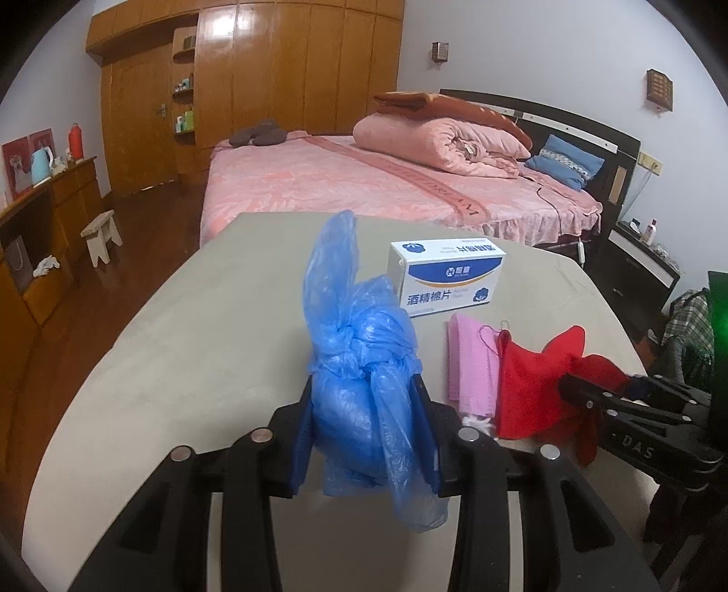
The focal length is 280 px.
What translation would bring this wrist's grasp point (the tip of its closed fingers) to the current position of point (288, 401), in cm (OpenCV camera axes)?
(-4.8, 2.3, 3.5)

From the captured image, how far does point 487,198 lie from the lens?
2.593ft

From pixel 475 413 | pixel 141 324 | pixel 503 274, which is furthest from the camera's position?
pixel 503 274

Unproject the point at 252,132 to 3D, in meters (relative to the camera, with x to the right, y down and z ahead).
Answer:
(-0.697, -1.104, 1.373)

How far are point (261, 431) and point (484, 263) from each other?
213 mm

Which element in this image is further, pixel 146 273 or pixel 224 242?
pixel 146 273

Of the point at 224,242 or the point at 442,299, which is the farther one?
the point at 224,242

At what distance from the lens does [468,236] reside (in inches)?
14.51

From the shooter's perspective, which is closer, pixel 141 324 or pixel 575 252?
pixel 141 324

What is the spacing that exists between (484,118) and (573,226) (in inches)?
25.44

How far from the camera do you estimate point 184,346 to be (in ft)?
0.616

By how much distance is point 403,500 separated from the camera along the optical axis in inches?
3.18

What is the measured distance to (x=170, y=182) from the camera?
8.149 ft

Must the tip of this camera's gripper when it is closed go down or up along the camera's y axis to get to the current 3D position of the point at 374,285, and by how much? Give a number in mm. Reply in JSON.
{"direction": "up", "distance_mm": 47}

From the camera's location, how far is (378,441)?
9.0 centimetres

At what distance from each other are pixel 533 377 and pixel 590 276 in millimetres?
1525

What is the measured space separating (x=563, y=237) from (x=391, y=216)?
93.8 cm

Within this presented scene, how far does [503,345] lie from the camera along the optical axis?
187mm

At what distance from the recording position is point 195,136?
6.649 ft

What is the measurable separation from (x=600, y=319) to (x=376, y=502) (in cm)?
33.4

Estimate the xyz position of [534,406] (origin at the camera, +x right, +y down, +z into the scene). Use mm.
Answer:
(119, 67, 160)

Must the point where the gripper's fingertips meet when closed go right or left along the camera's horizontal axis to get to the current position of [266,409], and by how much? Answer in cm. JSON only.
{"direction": "left", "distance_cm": 6.1}

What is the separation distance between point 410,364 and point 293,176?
799 mm

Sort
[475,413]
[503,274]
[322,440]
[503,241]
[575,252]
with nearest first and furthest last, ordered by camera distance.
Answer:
[322,440] → [475,413] → [503,274] → [503,241] → [575,252]

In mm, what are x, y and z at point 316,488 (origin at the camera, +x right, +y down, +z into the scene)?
(-26, 95, 126)

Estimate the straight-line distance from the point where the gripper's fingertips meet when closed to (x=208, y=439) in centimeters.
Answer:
10.4

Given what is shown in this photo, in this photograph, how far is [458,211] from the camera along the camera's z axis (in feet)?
2.218
